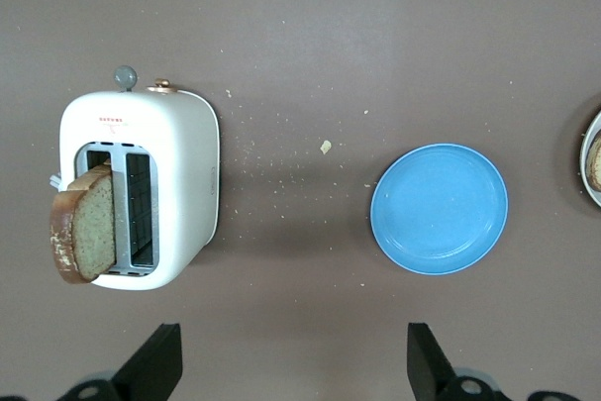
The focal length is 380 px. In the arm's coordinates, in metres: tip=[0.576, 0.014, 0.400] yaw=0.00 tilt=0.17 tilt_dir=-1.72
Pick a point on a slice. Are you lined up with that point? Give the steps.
Slice: at (82, 212)
Where the gripper would land: (320, 157)
Offset right in the image ≈ -0.219 m
Offset up in the image ≈ -0.011 m
Image right, in the arm's axes = (cos(yaw), sin(yaw)) = (cos(0.00), sin(0.00)) = (1.000, 0.000)
Image up, in the arm's axes = (-sin(yaw), cos(yaw)) = (0.000, 1.000)
Move = offset right · image right + offset up · image up = -0.219 · (1.000, 0.000) + (-0.011) · (0.000, 1.000) = (-0.219, -0.011) m
Target = tip + move = (0.576, 0.014) + (-0.219, -0.011) = (0.357, 0.003) m
Distance to move = √((-0.219)² + (-0.011)²) = 0.219 m
Lined up (within 0.02 m)? 0.219 ≥ 0.02, so no
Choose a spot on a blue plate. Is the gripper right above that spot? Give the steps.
Blue plate: at (439, 211)
Where the gripper would land: (320, 157)
Offset right in the image ≈ 0.176 m
Offset up in the image ≈ -0.083 m
Image right, in the arm's axes = (cos(yaw), sin(yaw)) = (cos(0.00), sin(0.00)) = (1.000, 0.000)
Image up, in the arm's axes = (-sin(yaw), cos(yaw)) = (0.000, 1.000)
Move = offset right · image right + offset up · image up = 0.176 · (1.000, 0.000) + (-0.083) · (0.000, 1.000) = (0.176, -0.083) m
Target = tip + move = (0.576, 0.014) + (0.176, -0.083) = (0.752, -0.069) m
Distance to move = √(0.176² + (-0.083)²) = 0.195 m
Lined up (within 0.02 m)? 0.195 ≥ 0.02, so no
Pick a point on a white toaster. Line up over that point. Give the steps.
White toaster: at (156, 133)
Where the gripper would land: (320, 157)
Offset right in the image ≈ -0.162 m
Offset up in the image ≈ 0.057 m
Image right, in the arm's axes = (cos(yaw), sin(yaw)) = (cos(0.00), sin(0.00)) = (1.000, 0.000)
Image up, in the arm's axes = (-sin(yaw), cos(yaw)) = (0.000, 1.000)
Move = offset right · image right + offset up · image up = -0.162 · (1.000, 0.000) + 0.057 · (0.000, 1.000) = (-0.162, 0.057) m
Target = tip + move = (0.576, 0.014) + (-0.162, 0.057) = (0.414, 0.071) m
Distance to move = √((-0.162)² + 0.057²) = 0.172 m
Already lined up (within 0.02 m)? 0.172 ≥ 0.02, so no
